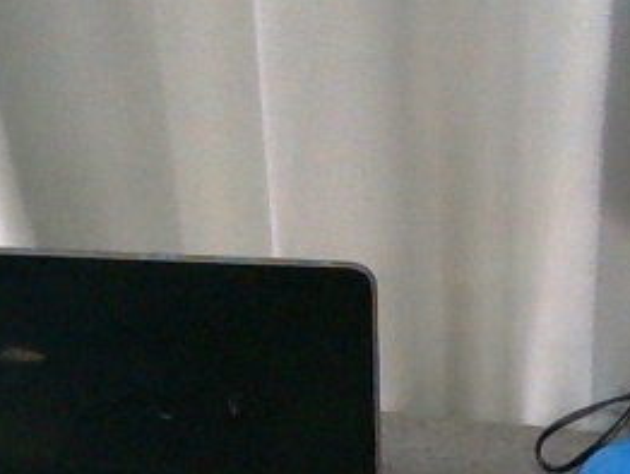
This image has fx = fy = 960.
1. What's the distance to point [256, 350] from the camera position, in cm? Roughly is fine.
37 cm
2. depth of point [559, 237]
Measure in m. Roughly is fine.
0.57 m
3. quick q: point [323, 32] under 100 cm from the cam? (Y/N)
Y
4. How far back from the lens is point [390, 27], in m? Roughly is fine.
0.55 m
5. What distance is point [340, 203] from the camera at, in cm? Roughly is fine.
60 cm
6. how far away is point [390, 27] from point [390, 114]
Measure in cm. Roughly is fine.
5 cm
